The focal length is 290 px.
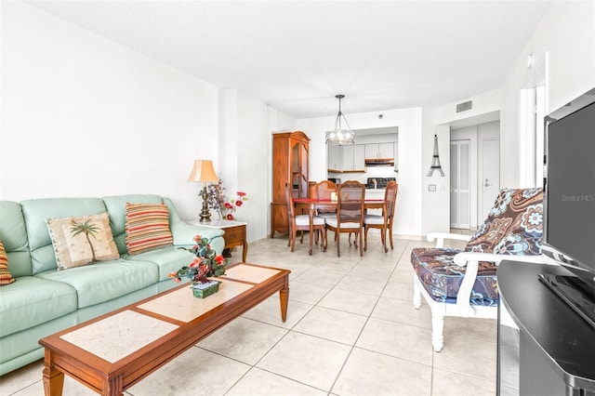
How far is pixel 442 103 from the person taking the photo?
5.38 metres

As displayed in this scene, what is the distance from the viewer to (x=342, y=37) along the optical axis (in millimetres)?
2914

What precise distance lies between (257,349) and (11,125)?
101 inches

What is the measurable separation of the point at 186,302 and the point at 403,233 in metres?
5.03

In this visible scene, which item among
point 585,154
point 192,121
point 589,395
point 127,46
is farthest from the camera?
point 192,121

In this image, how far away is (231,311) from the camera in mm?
1570

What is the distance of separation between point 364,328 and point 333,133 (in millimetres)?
3435

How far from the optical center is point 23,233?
2.10 metres

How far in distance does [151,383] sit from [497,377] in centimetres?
159

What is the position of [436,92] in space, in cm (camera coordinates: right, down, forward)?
(227, -172, 470)

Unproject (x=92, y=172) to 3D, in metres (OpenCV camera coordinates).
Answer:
(-2.00, -0.25, 2.82)

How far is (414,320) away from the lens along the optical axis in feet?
7.24

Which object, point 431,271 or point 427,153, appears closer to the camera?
point 431,271

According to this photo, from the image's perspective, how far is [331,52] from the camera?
3.24 metres

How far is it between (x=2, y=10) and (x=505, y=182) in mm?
5472

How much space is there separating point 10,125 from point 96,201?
81 cm

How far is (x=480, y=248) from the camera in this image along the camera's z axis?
6.66 ft

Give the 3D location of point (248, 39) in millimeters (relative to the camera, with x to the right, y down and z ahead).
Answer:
(-502, -1632, 2967)

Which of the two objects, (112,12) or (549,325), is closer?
(549,325)

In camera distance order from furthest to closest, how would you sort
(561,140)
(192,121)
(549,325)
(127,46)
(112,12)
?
(192,121)
(127,46)
(112,12)
(561,140)
(549,325)

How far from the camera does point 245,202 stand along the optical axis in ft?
15.8

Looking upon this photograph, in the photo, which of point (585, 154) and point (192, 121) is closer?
point (585, 154)

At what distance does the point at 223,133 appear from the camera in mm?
4492
